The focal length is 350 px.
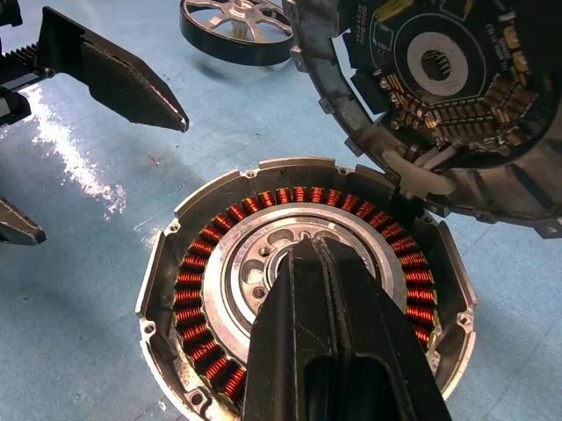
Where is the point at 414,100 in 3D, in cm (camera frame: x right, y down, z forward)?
(3.9, -3.1, 9.8)

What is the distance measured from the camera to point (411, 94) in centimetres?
9.7

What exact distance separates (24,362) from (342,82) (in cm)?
15.2

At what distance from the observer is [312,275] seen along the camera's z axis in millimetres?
78

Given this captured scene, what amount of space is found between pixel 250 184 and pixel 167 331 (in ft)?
0.20

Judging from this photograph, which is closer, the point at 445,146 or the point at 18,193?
the point at 445,146

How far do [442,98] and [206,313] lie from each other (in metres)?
0.09

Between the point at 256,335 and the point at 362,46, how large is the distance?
0.272 feet

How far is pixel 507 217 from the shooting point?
92mm

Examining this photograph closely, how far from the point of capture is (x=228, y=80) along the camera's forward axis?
0.25 m

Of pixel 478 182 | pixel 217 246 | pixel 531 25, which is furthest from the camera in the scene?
pixel 217 246

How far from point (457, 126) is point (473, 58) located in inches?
0.76

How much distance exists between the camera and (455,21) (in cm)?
7.2

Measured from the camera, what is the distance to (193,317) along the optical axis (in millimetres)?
105

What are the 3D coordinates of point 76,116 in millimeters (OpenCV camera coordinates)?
(-133, -63, 230)

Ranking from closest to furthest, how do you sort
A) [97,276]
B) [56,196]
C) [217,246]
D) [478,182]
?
[478,182] < [217,246] < [97,276] < [56,196]

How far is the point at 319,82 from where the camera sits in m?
0.12

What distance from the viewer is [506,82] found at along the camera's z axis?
73mm

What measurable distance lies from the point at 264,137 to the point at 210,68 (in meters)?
0.10

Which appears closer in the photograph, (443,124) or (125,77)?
(443,124)

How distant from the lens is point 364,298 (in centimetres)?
7.0

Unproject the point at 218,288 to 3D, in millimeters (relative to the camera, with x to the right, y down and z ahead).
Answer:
(-18, 25, 109)

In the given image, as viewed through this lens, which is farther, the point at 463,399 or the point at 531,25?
the point at 463,399
